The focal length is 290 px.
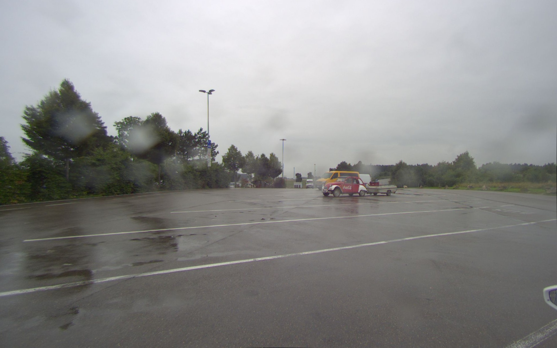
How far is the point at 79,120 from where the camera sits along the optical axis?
16133 mm

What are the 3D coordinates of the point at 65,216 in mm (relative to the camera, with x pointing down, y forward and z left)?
(2229, 16239, 12228)

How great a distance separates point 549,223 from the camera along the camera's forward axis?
9.88 m

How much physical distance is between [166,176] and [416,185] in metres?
60.2

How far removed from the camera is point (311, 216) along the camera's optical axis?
397 inches

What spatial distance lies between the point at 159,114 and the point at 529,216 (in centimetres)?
2456

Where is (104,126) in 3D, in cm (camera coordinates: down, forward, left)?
(-953, 5669, 3489)

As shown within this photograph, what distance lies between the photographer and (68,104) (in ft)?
52.6

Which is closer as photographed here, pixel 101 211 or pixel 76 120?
pixel 76 120

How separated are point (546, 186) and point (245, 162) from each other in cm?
3484

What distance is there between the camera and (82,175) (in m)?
17.6

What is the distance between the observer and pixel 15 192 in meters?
13.5

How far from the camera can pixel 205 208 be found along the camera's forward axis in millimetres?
11889

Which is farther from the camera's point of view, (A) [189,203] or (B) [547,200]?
(B) [547,200]

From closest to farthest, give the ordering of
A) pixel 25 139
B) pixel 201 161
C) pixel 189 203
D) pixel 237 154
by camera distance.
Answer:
pixel 189 203
pixel 25 139
pixel 201 161
pixel 237 154

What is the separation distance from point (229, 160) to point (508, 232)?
31658mm

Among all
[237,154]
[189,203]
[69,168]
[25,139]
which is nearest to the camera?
[189,203]

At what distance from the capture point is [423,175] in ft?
262

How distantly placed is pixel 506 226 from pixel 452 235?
3.04 meters

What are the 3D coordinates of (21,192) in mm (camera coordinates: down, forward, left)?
(776, 13732, 12435)

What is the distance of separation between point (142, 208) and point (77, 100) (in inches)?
403

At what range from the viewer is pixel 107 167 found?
61.5 feet

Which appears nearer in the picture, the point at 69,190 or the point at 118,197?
the point at 69,190
